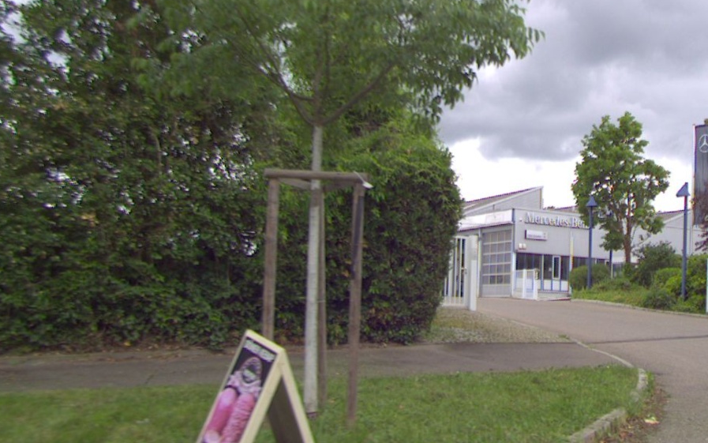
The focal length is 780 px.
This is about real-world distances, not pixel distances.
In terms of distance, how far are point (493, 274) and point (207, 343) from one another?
48594 millimetres

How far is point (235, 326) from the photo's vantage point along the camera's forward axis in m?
11.6

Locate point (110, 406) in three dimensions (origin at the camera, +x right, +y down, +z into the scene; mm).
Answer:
(-1844, 1388, 6422)

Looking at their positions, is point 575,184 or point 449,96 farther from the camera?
point 575,184

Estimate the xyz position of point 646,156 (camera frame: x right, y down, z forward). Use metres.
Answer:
(12.40, -2.71, 31.96)

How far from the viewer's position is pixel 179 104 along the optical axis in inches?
431

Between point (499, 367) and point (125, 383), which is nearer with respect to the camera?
point (125, 383)

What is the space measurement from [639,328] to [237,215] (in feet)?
35.5

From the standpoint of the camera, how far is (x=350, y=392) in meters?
7.52

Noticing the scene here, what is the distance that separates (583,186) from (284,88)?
88.9 feet

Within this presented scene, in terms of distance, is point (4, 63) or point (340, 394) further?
point (4, 63)

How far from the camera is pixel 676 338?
51.9 feet

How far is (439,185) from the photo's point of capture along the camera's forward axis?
1236cm

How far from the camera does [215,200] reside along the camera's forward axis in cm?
1092

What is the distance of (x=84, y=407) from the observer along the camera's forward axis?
6.28m

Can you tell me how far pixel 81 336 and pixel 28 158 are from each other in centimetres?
214

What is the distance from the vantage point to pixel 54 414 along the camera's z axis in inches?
237

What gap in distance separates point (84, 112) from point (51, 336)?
266 cm

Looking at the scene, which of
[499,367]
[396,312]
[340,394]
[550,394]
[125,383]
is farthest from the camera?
[396,312]

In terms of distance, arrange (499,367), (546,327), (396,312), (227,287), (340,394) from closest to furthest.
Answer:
(340,394) → (499,367) → (227,287) → (396,312) → (546,327)

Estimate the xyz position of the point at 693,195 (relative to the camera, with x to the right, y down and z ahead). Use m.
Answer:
(12.49, -0.98, 27.44)

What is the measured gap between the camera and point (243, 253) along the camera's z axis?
446 inches

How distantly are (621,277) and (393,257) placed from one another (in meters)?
21.5
